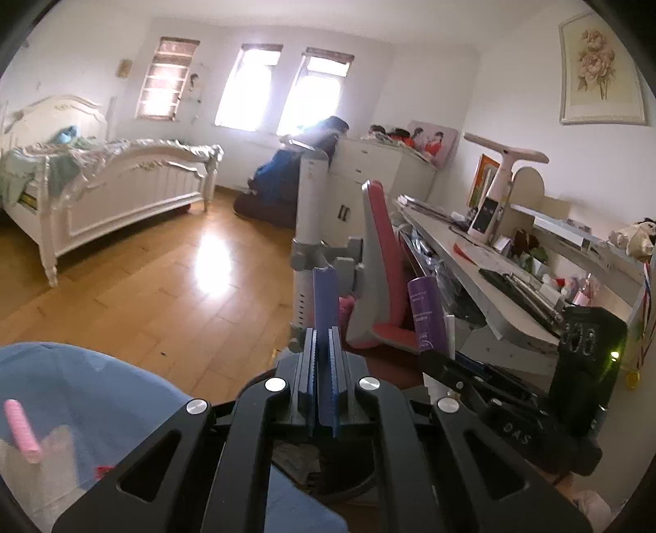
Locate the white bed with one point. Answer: [123, 197]
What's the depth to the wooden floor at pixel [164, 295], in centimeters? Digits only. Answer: 115.5
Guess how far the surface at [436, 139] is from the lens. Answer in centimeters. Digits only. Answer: 211.8
